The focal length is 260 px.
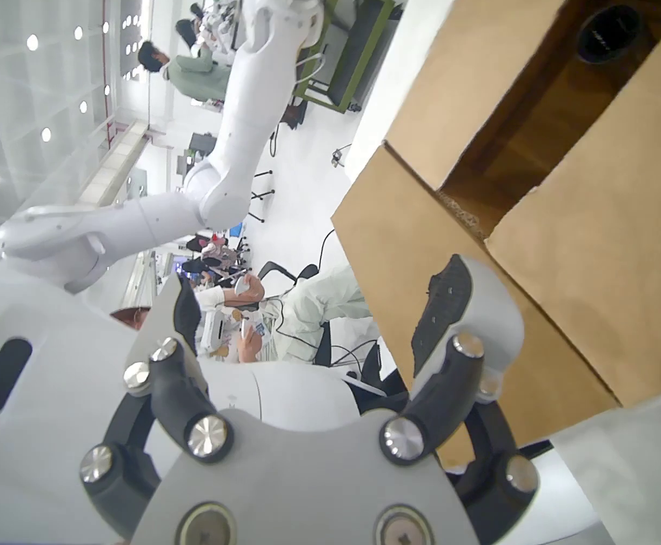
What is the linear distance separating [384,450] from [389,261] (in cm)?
23.2

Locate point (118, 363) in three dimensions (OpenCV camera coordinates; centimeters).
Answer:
(-23.3, 10.1, 26.3)

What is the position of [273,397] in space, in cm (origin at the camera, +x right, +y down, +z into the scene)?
(-8.5, 18.1, 36.9)

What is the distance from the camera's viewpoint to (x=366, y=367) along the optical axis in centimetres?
94.2

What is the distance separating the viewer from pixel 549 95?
10.67 inches

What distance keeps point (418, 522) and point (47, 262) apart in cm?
51.2

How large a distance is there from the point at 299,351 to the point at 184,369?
94.8cm

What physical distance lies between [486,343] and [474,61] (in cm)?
23.0

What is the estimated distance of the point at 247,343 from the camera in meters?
1.003

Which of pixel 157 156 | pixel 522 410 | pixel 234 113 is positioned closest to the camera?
pixel 522 410

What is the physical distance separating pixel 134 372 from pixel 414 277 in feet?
0.731

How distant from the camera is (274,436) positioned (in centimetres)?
5.6

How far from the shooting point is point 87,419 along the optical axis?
0.214 metres

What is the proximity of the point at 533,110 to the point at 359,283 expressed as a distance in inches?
11.52

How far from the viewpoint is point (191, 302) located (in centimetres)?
10.6

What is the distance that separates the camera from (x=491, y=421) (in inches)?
2.84

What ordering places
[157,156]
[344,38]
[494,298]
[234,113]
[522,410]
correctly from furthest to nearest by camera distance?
[157,156] → [344,38] → [234,113] → [522,410] → [494,298]

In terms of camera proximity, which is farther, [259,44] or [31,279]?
[259,44]

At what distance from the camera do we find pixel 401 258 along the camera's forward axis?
26.1 cm

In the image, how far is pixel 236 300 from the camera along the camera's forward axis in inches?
43.55

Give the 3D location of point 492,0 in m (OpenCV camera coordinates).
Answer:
(0.126, -0.209, 0.173)

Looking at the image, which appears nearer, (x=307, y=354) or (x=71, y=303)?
(x=71, y=303)

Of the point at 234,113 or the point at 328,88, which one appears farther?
the point at 328,88
